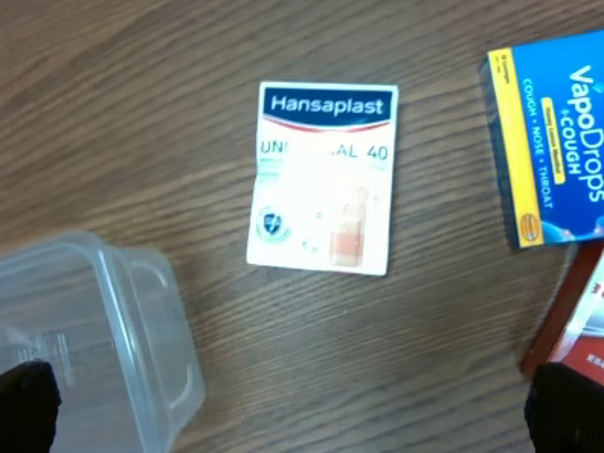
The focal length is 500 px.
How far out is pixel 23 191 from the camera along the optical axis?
0.348 metres

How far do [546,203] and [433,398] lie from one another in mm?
133

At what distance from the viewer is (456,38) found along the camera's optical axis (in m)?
0.305

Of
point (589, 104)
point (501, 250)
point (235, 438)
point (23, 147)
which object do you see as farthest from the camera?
point (23, 147)

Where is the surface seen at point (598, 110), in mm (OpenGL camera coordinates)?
(158, 62, -266)

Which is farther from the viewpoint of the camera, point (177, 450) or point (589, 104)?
point (177, 450)

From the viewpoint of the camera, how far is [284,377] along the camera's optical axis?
319mm

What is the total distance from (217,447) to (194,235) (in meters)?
0.139

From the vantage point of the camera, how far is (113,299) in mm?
232

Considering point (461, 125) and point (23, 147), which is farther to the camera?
point (23, 147)

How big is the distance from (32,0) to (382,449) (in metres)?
0.392

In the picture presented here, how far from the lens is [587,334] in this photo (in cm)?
26.6

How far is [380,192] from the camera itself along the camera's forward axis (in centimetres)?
27.5

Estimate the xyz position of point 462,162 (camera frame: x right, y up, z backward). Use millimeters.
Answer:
(98, 39, -304)

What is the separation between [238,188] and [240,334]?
96 mm

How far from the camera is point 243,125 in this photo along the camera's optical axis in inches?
12.78

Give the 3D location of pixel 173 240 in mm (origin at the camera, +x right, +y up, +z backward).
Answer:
(-87, -9, -331)

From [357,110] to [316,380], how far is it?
0.553 ft

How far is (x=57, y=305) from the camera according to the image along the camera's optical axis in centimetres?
33.9

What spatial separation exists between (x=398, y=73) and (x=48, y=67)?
0.813ft

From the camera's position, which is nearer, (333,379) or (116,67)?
(333,379)

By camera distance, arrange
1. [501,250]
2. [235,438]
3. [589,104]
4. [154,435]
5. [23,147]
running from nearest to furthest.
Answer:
[154,435] < [589,104] < [501,250] < [235,438] < [23,147]

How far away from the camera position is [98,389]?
0.334 meters
